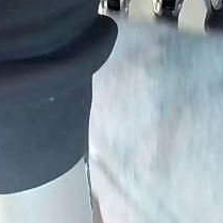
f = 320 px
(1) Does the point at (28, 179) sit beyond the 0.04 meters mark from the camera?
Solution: yes
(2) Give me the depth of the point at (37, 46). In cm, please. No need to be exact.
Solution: 5 centimeters
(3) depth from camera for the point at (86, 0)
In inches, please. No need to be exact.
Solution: 2 inches
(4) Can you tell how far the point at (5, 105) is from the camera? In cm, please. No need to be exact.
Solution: 5 centimeters
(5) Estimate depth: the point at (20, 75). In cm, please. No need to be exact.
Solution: 5 centimeters
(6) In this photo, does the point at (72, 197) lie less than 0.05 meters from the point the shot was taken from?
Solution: no
